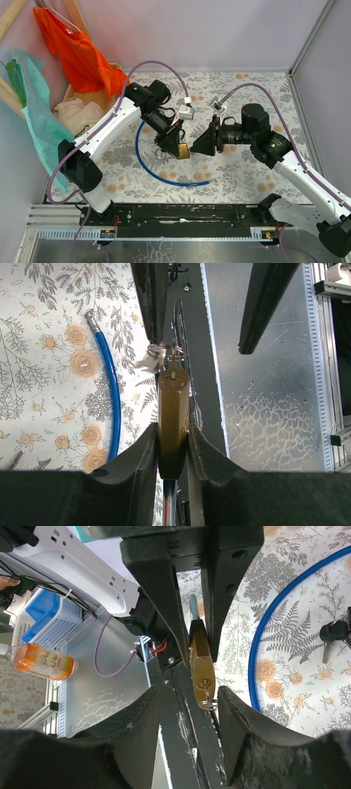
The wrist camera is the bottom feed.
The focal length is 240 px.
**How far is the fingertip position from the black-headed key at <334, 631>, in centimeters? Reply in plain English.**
The distance from the fingertips to the black-headed key at <334, 631> is 30.6 cm.

